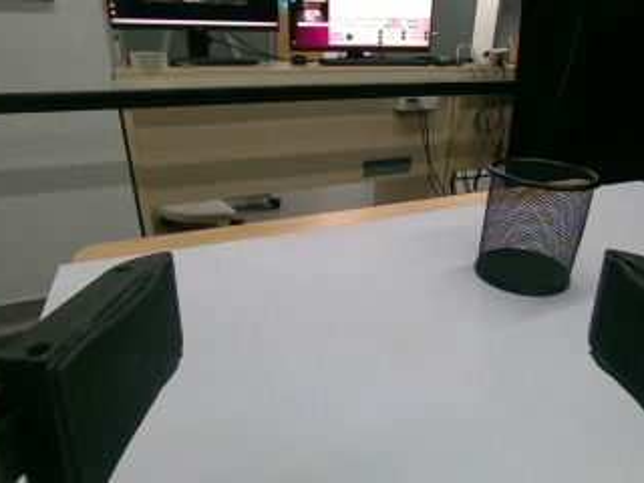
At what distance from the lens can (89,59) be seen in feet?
3.99

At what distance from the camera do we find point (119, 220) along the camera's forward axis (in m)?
1.40

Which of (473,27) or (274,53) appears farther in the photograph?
(473,27)

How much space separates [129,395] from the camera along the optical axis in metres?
0.07

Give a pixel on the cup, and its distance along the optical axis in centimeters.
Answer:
(536, 228), 34.2 centimeters

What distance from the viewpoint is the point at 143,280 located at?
0.259ft

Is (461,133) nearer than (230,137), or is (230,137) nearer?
(230,137)

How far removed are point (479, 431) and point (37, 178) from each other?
4.585 ft

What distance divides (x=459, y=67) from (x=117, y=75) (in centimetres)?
119.7

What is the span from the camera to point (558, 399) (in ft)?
0.84

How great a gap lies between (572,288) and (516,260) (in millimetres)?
66

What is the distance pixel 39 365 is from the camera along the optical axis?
0.06 metres

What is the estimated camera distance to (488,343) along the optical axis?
12.06 inches

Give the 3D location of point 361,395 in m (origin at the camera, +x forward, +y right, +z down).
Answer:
(0.262, 0.024, 0.093)

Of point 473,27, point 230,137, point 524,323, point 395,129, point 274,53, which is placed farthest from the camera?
point 473,27

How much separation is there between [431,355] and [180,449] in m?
0.17

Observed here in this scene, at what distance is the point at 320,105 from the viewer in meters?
1.51

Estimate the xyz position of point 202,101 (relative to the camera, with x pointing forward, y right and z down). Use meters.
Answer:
(1.088, -0.295, -0.346)
